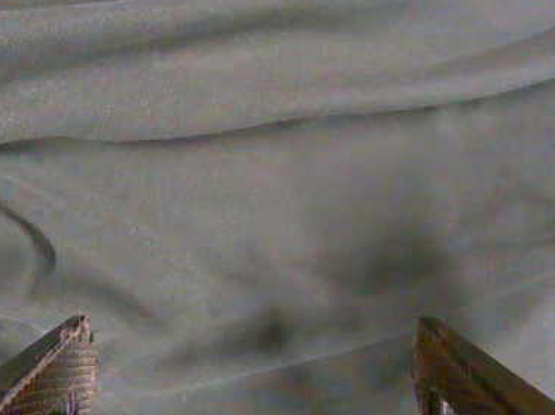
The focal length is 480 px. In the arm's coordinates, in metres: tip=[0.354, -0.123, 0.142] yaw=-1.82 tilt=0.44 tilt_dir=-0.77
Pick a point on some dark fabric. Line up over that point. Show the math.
Dark fabric: pixel (252, 127)
Spot straight below the gripper: (186, 214)
Offset right in the image: about 0.033 m
Offset up in the image: about 0.045 m
Image right, in the arm's axes = (cos(yaw), sin(yaw)) = (cos(-1.82), sin(-1.82)) = (-0.247, -0.969)
Image up, in the arm's axes = (-sin(yaw), cos(yaw)) = (0.969, -0.247)
Move = offset right * image right + offset up * image up = 0.033 * (-0.247, -0.969) + 0.045 * (0.969, -0.247) = (0.035, -0.043) m
New position = tip + move = (0.354, -0.123) + (0.035, -0.043) = (0.389, -0.166) m
Distance to move = sqrt(0.035^2 + (-0.043)^2) = 0.055 m
Lined up already (within 0.02 m)? 0.055 >= 0.02, so no
